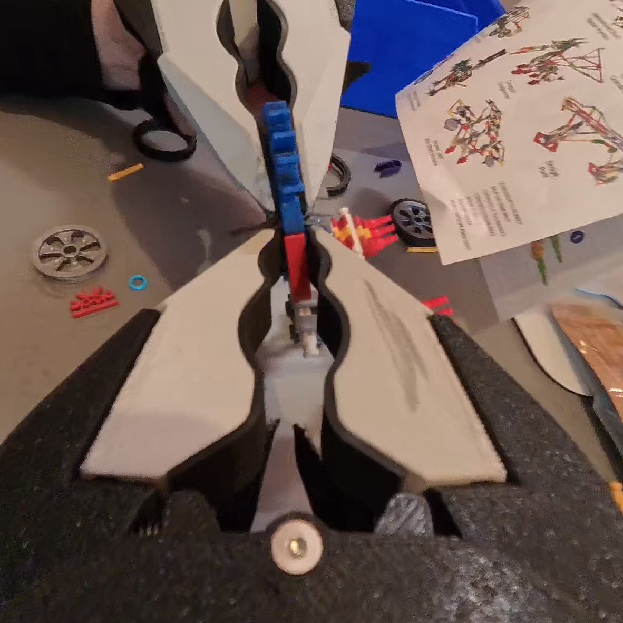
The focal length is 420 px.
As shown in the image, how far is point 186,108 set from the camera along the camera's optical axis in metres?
0.128

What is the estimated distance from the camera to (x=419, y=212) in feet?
1.056

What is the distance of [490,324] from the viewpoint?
286 mm

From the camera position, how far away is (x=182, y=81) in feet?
0.414

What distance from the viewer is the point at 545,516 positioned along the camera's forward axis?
62 millimetres

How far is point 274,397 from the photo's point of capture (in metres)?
0.223

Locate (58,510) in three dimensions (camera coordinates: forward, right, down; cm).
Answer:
(6.0, -3.5, 2.7)

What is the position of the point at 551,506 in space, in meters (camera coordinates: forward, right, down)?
(0.064, 0.034, 0.027)

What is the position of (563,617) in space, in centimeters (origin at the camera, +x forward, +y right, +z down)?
(5.0, 2.7, 3.2)

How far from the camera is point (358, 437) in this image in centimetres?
7.2

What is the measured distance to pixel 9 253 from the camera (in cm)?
22.8

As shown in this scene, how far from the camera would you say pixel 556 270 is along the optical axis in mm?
228
